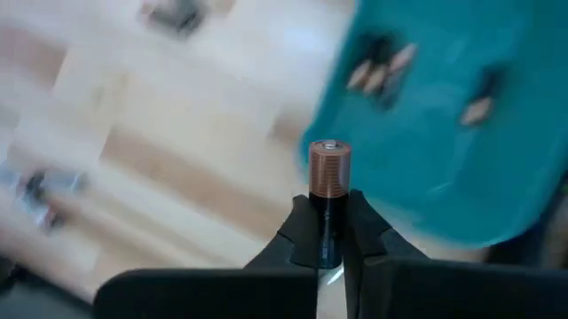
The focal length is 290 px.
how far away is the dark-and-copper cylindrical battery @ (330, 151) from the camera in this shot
~3 inches
